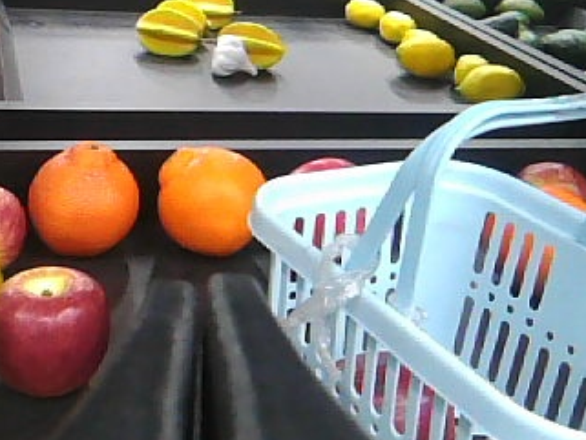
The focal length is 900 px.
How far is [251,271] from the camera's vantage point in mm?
773

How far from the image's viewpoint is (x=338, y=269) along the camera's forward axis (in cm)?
45.9

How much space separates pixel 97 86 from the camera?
1167mm

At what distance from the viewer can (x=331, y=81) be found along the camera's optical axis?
131.0cm

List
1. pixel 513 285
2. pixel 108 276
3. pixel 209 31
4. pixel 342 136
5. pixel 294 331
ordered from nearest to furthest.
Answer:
pixel 294 331
pixel 513 285
pixel 108 276
pixel 342 136
pixel 209 31

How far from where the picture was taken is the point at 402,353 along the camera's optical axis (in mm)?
421

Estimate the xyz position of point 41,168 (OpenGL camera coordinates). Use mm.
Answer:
(-212, 42, -748)

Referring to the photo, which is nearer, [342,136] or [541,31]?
[342,136]

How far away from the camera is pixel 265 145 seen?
0.86 meters

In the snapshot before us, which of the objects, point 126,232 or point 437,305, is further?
point 126,232

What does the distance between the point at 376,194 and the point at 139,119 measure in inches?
15.22

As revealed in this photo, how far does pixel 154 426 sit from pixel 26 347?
499mm

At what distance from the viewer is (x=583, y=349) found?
0.58 metres

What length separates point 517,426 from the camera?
0.38 meters

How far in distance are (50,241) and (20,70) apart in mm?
532

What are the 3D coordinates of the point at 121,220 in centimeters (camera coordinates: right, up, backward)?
(-14.1, -0.1, -74.3)

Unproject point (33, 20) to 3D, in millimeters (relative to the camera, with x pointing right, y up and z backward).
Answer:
(-423, 324, -1425)

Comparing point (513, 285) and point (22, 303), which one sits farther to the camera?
point (513, 285)

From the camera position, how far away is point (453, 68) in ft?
4.58

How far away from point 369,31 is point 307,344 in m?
1.18

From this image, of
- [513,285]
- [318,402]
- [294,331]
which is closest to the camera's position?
[318,402]

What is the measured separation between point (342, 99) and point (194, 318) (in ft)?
3.79

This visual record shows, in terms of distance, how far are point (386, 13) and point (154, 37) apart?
1.666ft
